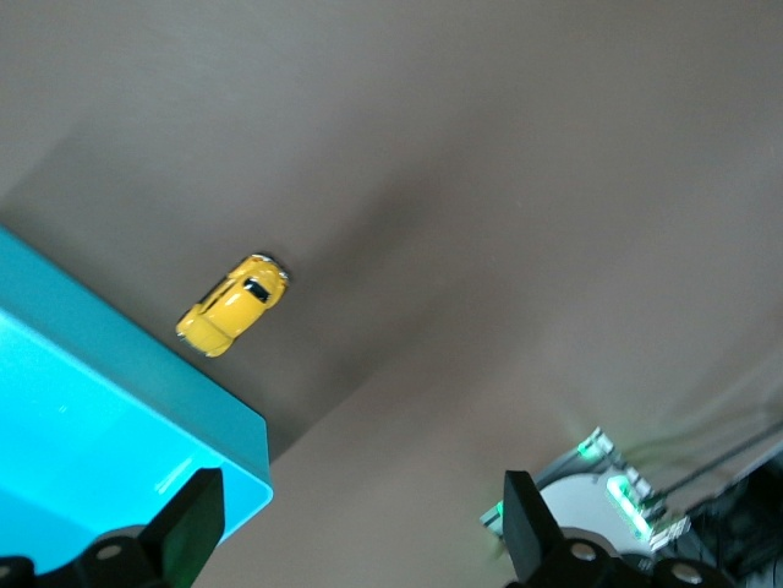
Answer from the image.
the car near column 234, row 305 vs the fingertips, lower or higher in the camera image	Higher.
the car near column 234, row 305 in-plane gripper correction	5.1 inches to the left and 1.4 inches up.
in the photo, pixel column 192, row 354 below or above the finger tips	Above.
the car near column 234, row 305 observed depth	16.1 inches.
